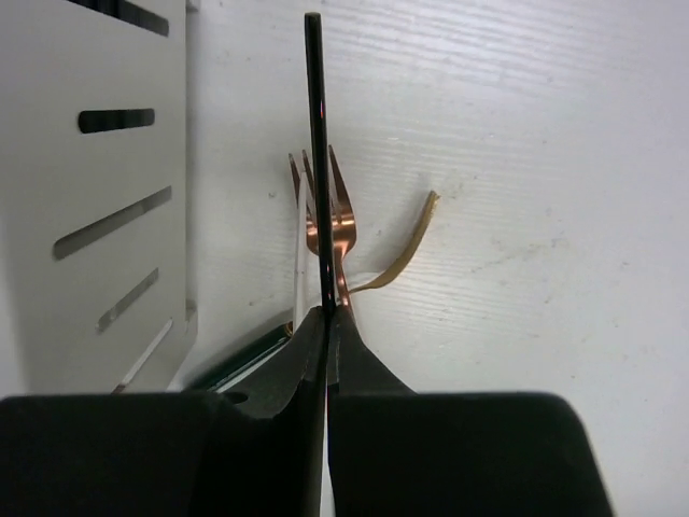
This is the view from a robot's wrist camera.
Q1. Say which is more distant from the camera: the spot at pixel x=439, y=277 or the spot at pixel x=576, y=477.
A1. the spot at pixel x=439, y=277

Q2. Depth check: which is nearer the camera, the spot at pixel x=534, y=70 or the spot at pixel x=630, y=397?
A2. the spot at pixel x=534, y=70

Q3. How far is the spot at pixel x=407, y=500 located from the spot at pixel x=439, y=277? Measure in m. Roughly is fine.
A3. ~0.21 m

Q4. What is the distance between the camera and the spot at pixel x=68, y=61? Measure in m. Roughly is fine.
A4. ~0.11 m

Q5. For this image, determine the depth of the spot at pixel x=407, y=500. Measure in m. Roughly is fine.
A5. ~0.03 m

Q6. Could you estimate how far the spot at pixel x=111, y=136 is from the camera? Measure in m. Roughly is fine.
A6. ~0.13 m

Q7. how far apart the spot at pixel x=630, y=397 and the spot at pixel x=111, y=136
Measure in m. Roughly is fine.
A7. ~0.31 m

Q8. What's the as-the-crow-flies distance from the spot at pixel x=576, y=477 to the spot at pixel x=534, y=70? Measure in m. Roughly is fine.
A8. ~0.21 m

